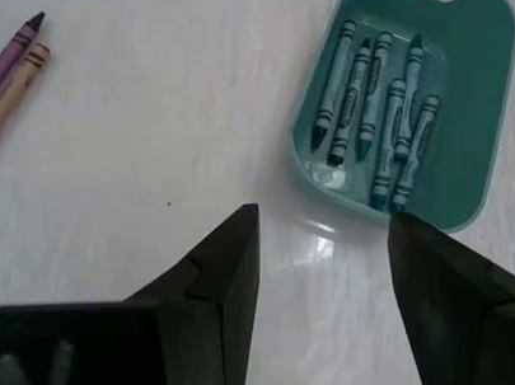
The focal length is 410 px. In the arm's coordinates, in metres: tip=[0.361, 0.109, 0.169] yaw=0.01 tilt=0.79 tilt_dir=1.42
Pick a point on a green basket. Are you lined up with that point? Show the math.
Green basket: pixel (411, 93)
Going straight down, the gripper lands at: (267, 285)
Gap right in the picture ≈ 0.090 m
Gap up in the picture ≈ 0.121 m
Picture right, in the arm's axes = (cos(yaw), sin(yaw)) = (cos(0.01), sin(0.01)) = (1.000, 0.010)
Picture up, in the arm's axes = (-sin(yaw), cos(yaw)) = (-0.010, 1.000)
Move = gap right × picture right + gap up × picture up = 0.090 × (1.000, 0.010) + 0.121 × (-0.010, 1.000) = (0.089, 0.122) m
Target = tip + move = (0.361, 0.109) + (0.089, 0.122) = (0.450, 0.231) m
Length of the move = √(0.089² + 0.122²) = 0.151 m
Lined up (within 0.02 m)? 0.151 ≥ 0.02, so no
